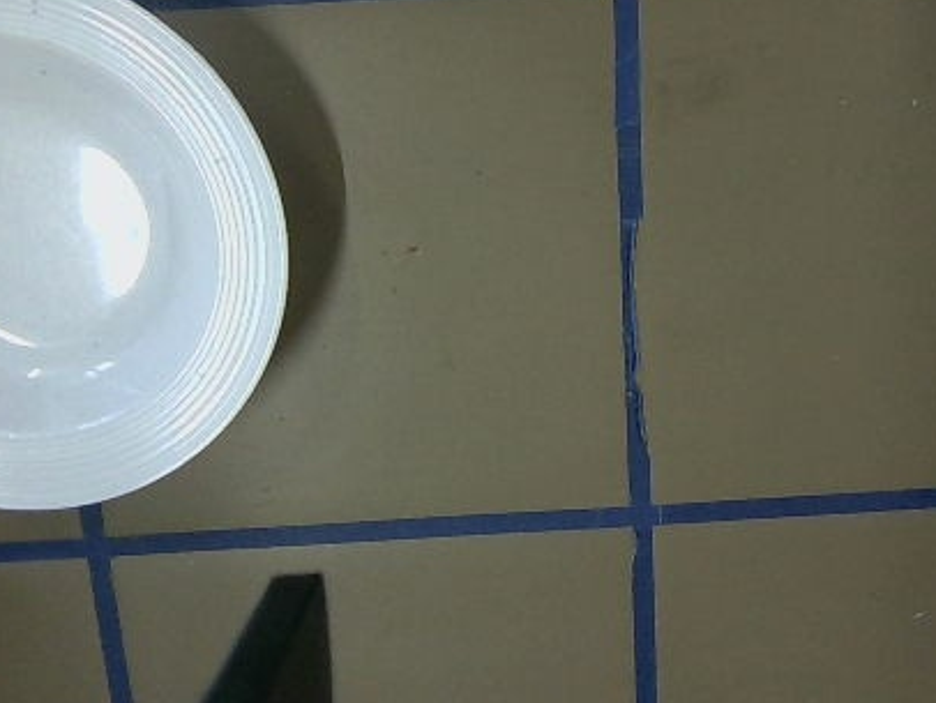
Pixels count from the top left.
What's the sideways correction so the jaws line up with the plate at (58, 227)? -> My estimate is 22.3 cm to the left.
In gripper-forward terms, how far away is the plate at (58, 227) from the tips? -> Close to 28.5 cm.
